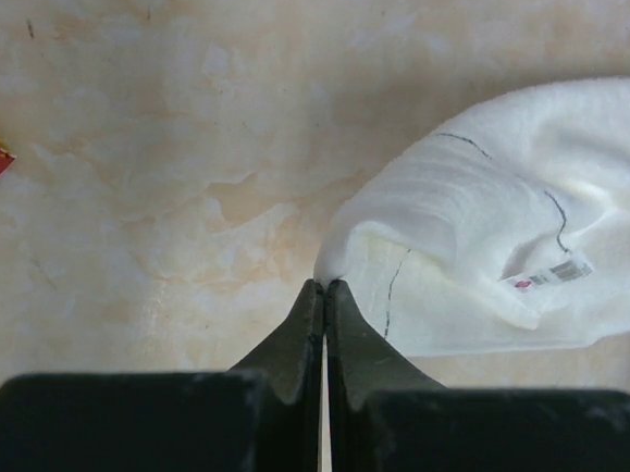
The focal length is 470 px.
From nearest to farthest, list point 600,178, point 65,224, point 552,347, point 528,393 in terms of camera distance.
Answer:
point 528,393 < point 65,224 < point 600,178 < point 552,347

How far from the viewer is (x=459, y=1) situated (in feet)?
0.996

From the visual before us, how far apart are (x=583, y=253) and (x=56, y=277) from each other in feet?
1.130

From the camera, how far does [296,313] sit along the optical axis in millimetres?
114

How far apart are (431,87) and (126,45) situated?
0.615 ft

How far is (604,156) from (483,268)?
119 millimetres

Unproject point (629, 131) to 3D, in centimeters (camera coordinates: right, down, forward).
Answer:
(22.2, -7.4, 32.3)

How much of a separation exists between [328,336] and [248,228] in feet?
0.639

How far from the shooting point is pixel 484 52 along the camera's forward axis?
31.7 centimetres

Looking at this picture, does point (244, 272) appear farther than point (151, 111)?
Yes

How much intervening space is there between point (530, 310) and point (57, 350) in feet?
1.003

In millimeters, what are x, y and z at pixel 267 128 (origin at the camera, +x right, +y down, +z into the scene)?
(-28, -64, 280)

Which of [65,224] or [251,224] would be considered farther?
[251,224]

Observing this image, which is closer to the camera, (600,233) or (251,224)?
(251,224)

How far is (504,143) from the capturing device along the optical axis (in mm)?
278

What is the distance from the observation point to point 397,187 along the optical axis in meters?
0.247

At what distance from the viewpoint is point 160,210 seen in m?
0.270

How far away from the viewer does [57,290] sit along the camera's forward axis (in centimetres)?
26.1

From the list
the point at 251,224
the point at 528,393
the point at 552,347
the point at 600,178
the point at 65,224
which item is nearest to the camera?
the point at 528,393

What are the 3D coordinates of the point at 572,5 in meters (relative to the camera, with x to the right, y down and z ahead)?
(0.189, -0.168, 0.334)

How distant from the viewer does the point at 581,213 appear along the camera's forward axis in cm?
32.0

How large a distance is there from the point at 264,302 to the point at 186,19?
17.3 cm

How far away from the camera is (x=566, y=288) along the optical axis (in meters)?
0.338
